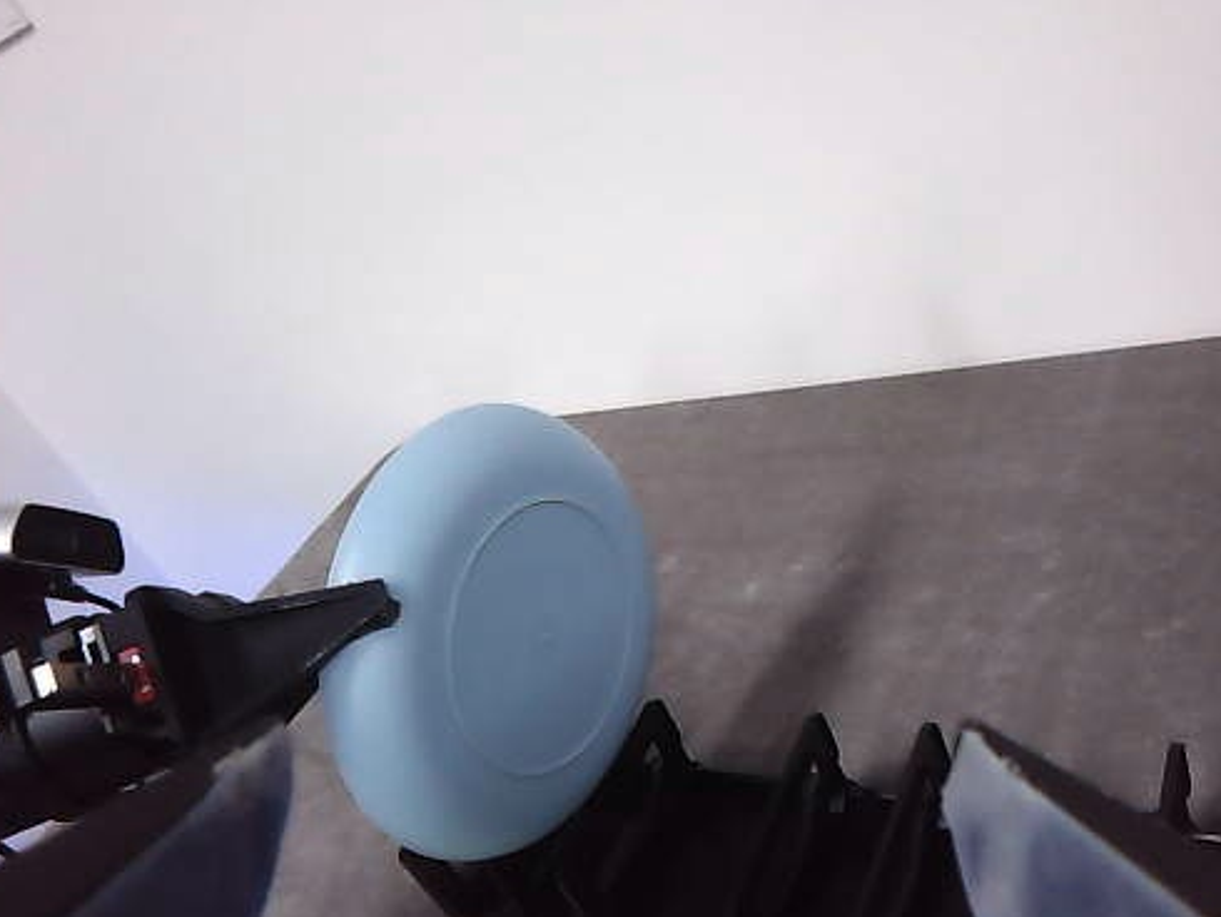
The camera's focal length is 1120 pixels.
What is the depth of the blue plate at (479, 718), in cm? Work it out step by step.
Real size ~ 17.6 cm
Edges: (471, 858), (505, 408)
Size in the image = sqrt((505 - 471)**2 + (858 - 408)**2) = 451 px
Depth = focal length * real size / size in the image = 1120 * 17.6 / 451 = 43.7 cm
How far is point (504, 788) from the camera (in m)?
0.441
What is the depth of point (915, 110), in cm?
70.4
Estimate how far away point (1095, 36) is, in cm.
63.1
